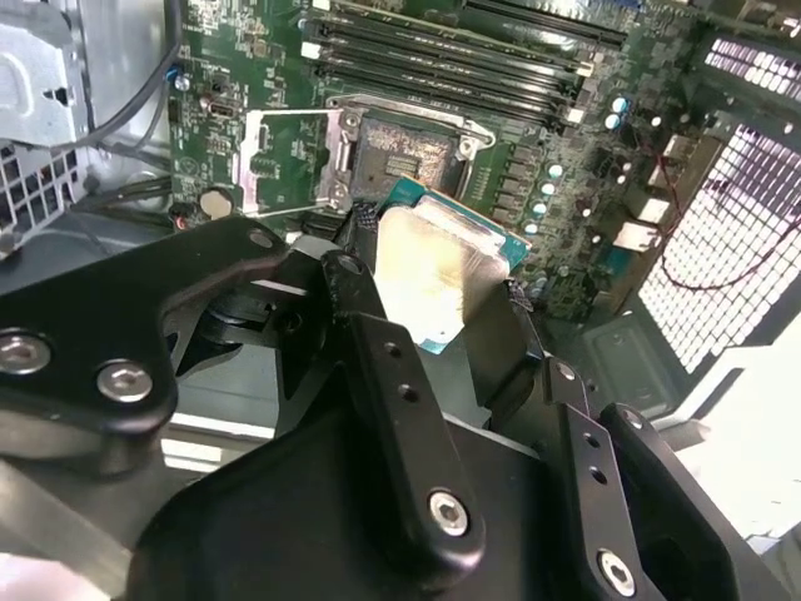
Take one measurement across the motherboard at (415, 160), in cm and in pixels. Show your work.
Actual size ≈ 31.1 cm
Edges: (174, 160), (686, 160)
Size in the image = 686 - 174 = 512 px
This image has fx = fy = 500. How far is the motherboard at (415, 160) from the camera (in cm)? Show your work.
Distance from the camera = focal length × actual size / size in the image = 500 × 31.1 / 512 = 30.4 cm
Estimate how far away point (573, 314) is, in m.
0.374
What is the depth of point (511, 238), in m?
0.145
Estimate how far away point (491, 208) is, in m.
0.325
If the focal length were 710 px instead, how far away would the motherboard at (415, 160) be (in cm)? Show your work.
Distance from the camera = focal length × actual size / size in the image = 710 × 31.1 / 512 = 43.1 cm
